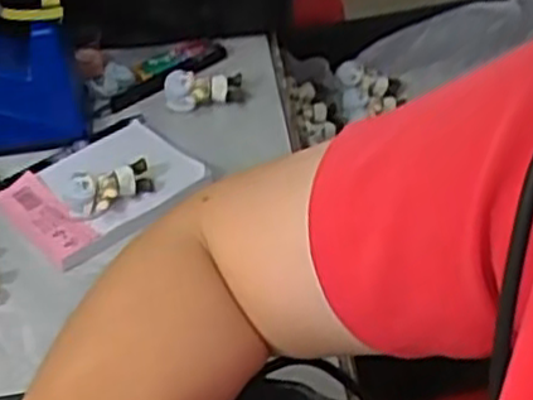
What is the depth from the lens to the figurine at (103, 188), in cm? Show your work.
Edges: (63, 196), (148, 169)
True size across the line of sight ≈ 6.2 cm
Size in pixels = √((148 - 63)² + (196 - 169)²) = 89 px
Focal length ≈ 870 px
Depth = focal length × true size / size in pixels = 870 × 6.2 / 89 = 60.6 cm
